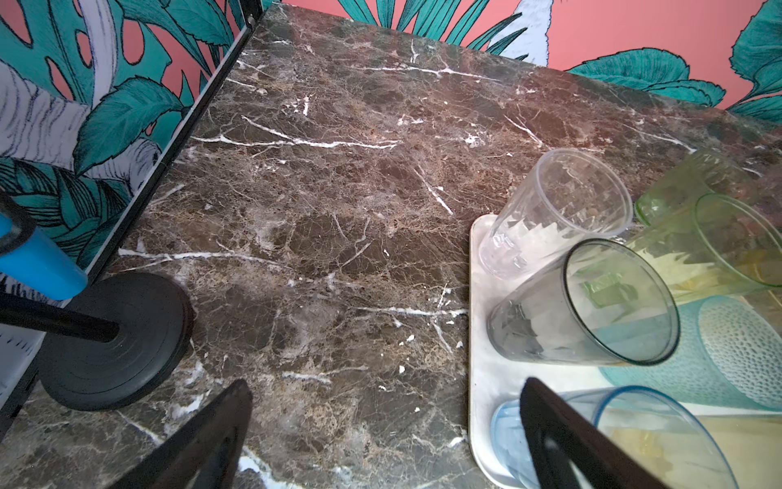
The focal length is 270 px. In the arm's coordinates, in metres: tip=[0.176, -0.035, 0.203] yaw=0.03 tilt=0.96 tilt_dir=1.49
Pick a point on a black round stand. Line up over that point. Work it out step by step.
Black round stand: pixel (117, 342)
Where the gripper would land: (351, 392)
Offset right in the picture: about -0.212 m
Offset up in the picture: about 0.037 m
Picture right, in the arm's axes = (cos(yaw), sin(yaw)) = (cos(0.03), sin(0.03)) = (1.000, 0.030)
Picture up, in the arm's axes = (-sin(yaw), cos(yaw)) = (-0.030, 1.000)
Move = offset right * picture right + offset up * picture up = -0.212 * (1.000, 0.030) + 0.037 * (-0.030, 1.000) = (-0.213, 0.031) m
Target = tip + move = (0.176, -0.035) + (-0.213, 0.031) = (-0.037, -0.004) m
Distance to move = sqrt((-0.213)^2 + 0.031^2) = 0.215 m
Already lined up (within 0.02 m)? 0.215 >= 0.02, so no
